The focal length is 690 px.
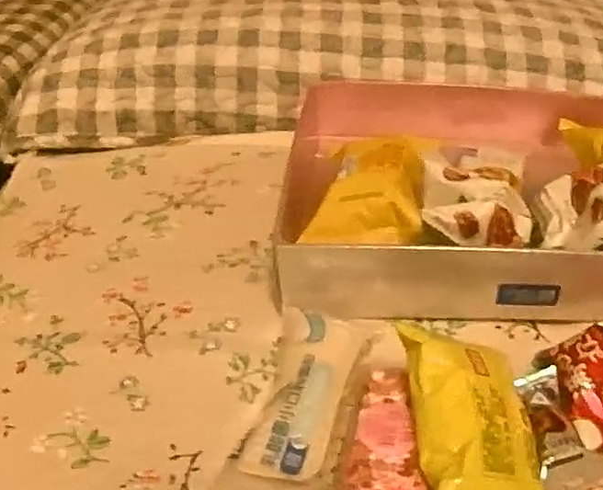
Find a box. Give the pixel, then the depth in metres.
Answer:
[514, 290], 0.319 metres

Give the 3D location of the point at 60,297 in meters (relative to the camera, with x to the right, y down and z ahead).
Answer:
(-0.134, 0.024, 0.365)

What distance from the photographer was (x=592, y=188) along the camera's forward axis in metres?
0.321

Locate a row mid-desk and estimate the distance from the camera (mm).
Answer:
(91, 336), 338 mm

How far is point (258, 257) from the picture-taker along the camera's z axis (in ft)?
1.253

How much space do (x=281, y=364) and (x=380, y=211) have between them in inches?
3.77

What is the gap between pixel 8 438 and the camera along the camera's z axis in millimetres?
289

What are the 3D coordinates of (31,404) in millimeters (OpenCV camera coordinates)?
(-131, 69, 304)

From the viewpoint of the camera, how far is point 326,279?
32.9 centimetres

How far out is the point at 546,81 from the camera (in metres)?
0.473

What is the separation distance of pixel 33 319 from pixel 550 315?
0.889ft

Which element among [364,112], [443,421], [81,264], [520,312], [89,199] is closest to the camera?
[443,421]

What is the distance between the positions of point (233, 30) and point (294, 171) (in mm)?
163

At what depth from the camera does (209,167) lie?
45.8 cm

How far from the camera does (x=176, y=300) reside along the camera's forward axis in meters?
0.358

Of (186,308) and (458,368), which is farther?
(186,308)

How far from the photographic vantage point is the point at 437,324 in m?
0.336

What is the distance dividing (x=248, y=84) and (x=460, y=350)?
29.1 cm

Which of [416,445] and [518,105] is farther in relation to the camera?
[518,105]
